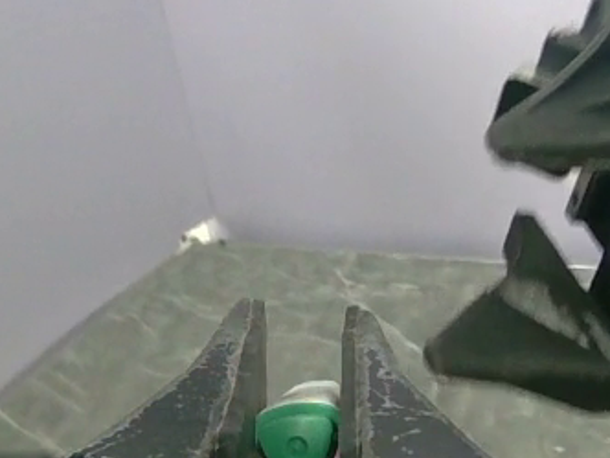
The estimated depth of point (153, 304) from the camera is 86.4 centimetres.
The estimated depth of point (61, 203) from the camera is 82.8 centimetres.
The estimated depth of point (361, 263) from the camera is 86.2 centimetres.
